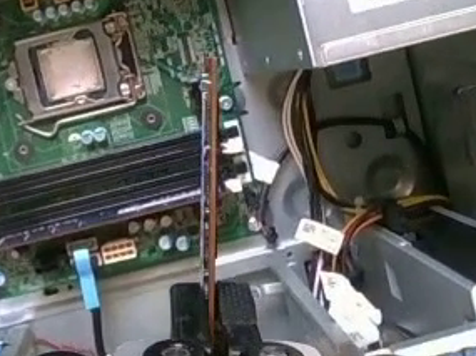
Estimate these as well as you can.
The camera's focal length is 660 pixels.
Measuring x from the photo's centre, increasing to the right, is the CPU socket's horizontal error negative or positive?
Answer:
negative
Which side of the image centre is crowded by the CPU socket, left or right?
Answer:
left
